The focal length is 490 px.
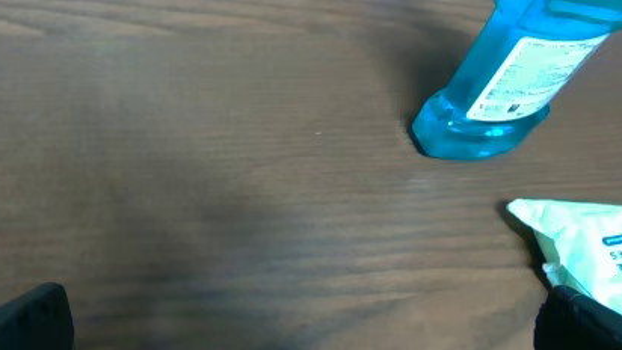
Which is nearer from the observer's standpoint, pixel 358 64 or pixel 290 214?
pixel 290 214

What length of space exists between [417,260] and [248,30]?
0.170m

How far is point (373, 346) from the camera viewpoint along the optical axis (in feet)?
0.700

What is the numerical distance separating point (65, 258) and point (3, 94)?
98mm

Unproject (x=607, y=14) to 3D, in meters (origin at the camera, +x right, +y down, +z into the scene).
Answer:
(0.119, -0.064, 0.193)

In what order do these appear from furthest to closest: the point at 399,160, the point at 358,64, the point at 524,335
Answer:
the point at 358,64 > the point at 399,160 > the point at 524,335

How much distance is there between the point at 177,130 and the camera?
0.250 metres

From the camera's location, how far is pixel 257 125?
262mm

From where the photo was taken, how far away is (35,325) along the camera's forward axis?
9.0cm

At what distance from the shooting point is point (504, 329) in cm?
23.1

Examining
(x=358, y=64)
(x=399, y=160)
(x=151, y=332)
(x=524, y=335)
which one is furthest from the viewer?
(x=358, y=64)

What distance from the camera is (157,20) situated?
0.289 metres

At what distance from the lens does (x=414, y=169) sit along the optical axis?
26.9cm

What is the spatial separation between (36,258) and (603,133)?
331 millimetres

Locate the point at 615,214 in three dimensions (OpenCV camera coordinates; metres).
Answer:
(0.153, 0.020, 0.251)

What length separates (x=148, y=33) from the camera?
0.282 metres

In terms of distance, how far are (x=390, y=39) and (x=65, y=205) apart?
0.222m

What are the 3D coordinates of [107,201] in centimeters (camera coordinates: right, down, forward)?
(-9.2, 1.2, 22.1)

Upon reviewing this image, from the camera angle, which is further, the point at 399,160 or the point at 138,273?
the point at 399,160

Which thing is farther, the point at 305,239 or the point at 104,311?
the point at 305,239

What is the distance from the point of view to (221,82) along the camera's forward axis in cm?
27.3

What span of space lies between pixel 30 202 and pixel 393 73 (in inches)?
8.40

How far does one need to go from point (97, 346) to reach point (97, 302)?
1.7 centimetres
